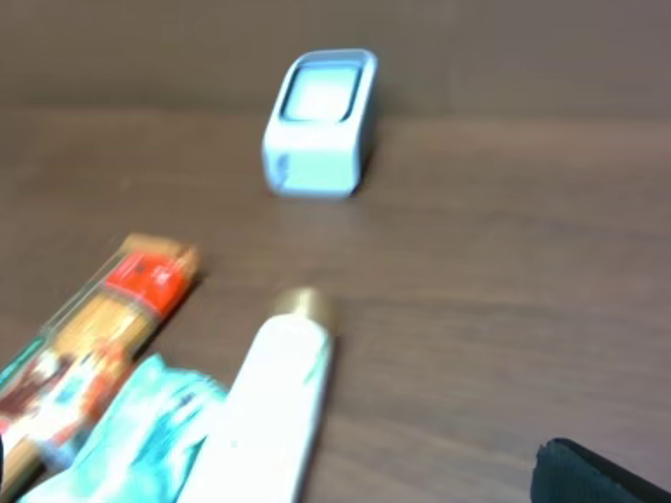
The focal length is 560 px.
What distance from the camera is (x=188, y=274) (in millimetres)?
452

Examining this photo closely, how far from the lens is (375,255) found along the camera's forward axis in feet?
1.542

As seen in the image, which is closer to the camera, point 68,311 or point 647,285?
point 647,285

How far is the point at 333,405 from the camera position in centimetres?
36.5

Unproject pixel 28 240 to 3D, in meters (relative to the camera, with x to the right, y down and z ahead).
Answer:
(-0.325, -0.012, 0.560)

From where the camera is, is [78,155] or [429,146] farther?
[78,155]

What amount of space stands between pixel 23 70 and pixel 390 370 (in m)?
0.796

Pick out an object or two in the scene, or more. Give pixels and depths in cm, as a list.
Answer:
- white tube (264, 434): 31.9 cm
- long pasta packet (82, 358): 35.1 cm
- teal packet (127, 450): 32.0 cm
- white barcode scanner (321, 122): 52.0 cm

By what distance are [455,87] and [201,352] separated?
38.9 centimetres

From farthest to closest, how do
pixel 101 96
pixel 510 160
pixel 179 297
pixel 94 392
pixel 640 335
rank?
1. pixel 101 96
2. pixel 510 160
3. pixel 179 297
4. pixel 640 335
5. pixel 94 392

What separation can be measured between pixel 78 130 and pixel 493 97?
0.541 m

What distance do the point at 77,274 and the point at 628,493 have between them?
513 mm

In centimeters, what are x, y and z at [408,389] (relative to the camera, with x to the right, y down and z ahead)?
(4.6, 8.9, 36.9)

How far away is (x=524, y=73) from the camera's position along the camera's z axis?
57.8 cm

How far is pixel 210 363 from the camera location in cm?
40.4

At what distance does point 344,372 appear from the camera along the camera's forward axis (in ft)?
1.264

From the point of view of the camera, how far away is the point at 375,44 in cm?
61.0

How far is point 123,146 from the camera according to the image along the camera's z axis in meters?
0.694
